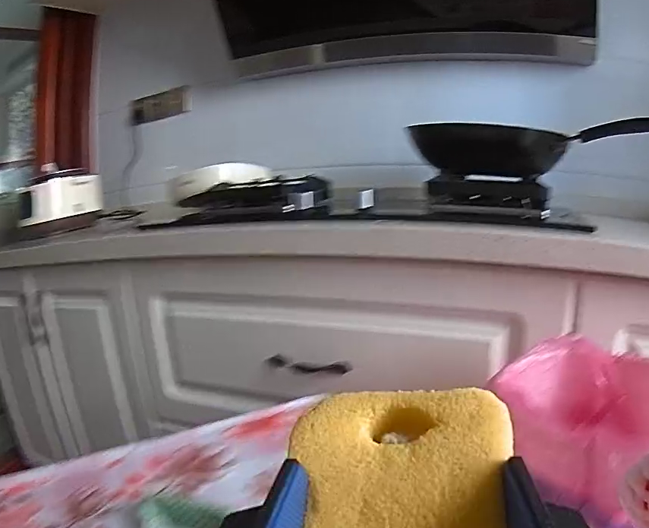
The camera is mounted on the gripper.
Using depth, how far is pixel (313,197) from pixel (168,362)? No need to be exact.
Just about 0.40 metres.
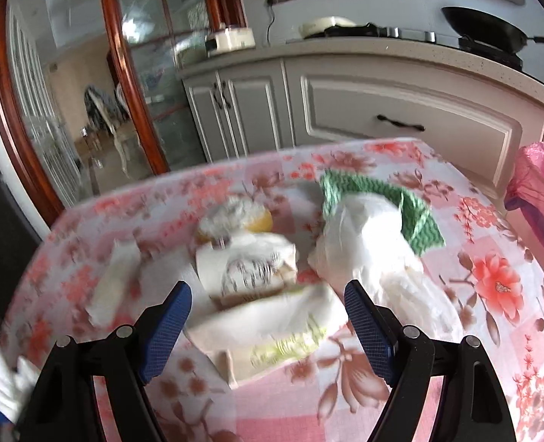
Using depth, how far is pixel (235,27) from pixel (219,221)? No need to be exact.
Just about 1.30 metres.
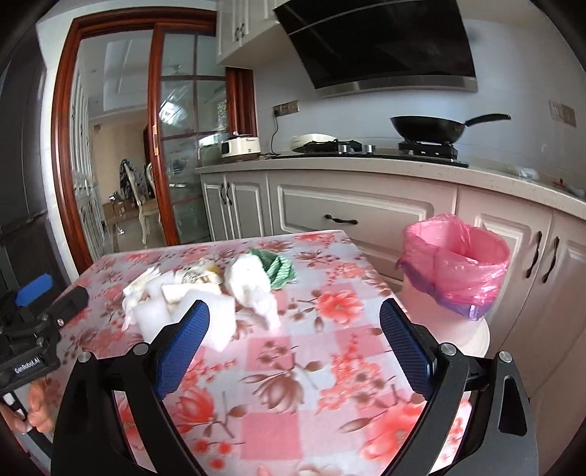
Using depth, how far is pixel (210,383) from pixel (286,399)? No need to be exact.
Just about 0.09 metres.
